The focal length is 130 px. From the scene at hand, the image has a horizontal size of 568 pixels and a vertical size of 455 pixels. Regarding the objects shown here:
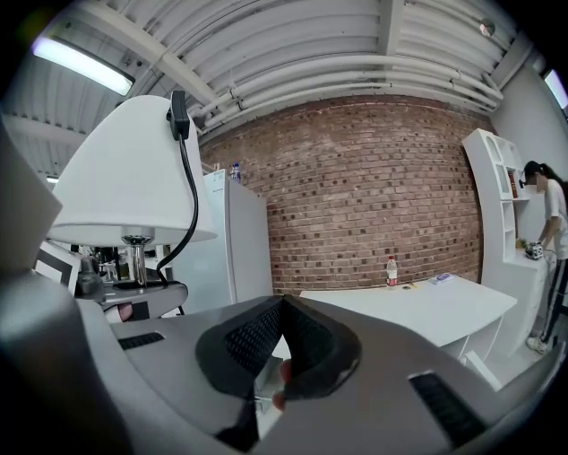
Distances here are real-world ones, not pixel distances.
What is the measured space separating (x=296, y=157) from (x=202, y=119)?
123.5cm

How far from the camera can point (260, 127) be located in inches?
49.16

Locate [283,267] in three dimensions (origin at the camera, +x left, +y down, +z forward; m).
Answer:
(0.004, 0.341, 1.115)

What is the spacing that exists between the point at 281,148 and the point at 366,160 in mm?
755

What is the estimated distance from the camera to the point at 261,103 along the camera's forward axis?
104.9cm

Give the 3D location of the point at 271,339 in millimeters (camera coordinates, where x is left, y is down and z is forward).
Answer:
(9, 84, 85)

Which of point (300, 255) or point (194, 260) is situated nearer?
point (194, 260)

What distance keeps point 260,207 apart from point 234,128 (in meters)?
1.168

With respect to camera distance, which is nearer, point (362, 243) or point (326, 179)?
point (362, 243)

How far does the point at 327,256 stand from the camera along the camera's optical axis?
1.013 m

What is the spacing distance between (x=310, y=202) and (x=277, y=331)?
3.410 ft

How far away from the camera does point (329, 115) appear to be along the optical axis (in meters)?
1.036

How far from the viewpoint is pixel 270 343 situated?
0.268ft

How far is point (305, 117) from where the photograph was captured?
1.105 m

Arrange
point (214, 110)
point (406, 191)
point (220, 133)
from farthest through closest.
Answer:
point (220, 133)
point (214, 110)
point (406, 191)

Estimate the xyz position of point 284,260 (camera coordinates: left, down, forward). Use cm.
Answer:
(-0.4, 27.9, 111.6)

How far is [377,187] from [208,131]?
73.47 inches

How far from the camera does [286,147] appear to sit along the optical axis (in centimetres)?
114.9

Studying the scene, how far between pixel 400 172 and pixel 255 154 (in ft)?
4.295

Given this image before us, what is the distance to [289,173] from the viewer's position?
113.0 centimetres

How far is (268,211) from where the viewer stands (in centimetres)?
117.6

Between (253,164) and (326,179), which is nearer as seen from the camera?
(326,179)

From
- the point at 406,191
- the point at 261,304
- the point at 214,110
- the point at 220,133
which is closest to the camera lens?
the point at 261,304
